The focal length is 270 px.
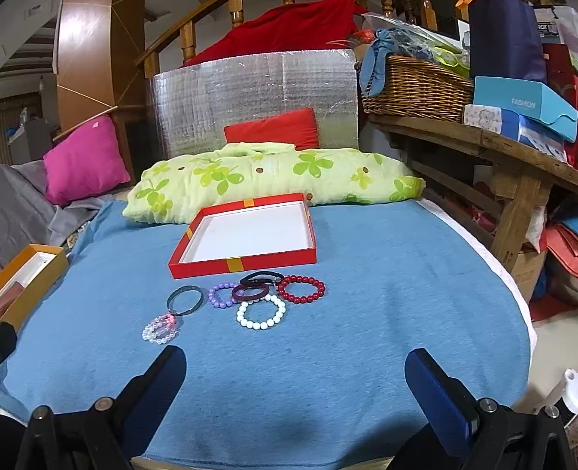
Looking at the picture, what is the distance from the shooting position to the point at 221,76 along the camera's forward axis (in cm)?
104.9

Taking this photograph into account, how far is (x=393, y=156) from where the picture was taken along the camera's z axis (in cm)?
123.1

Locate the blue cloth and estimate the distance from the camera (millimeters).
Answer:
(375, 333), 303 millimeters

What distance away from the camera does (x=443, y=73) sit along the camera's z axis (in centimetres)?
62.2

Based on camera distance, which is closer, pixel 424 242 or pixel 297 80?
pixel 424 242

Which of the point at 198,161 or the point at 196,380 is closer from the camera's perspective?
the point at 196,380

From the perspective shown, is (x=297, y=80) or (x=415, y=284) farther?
(x=297, y=80)

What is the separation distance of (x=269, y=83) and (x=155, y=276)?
1.013 meters

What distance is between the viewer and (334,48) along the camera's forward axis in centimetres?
96.8

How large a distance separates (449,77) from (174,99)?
116.3cm

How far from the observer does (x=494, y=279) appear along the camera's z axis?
1.205 ft

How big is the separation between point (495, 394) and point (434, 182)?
1095mm

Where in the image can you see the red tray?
(242, 264)

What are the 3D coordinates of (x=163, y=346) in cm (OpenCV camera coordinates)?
(-17.4, 14.8, 30.8)

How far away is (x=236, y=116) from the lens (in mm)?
1157

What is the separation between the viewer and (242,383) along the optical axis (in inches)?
10.18

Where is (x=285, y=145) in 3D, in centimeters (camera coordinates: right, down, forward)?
(-1.3, -34.2, 96.6)

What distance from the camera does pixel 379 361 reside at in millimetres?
270

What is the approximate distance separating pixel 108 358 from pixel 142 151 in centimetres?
114.0
